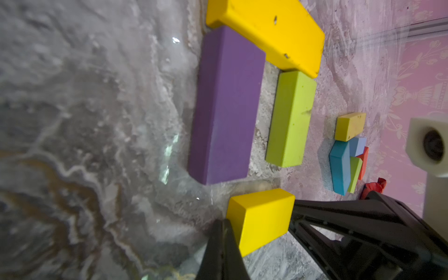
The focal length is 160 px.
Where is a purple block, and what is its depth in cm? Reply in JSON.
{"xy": [232, 58], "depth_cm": 6.4}
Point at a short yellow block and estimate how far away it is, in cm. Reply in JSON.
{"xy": [350, 121], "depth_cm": 20.0}
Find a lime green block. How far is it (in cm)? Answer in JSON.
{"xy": [296, 86], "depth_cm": 10.1}
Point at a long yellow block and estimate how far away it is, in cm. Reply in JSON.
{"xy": [277, 24], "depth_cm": 7.8}
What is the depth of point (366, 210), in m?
0.121
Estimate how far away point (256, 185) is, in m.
0.117
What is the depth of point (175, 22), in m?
0.062
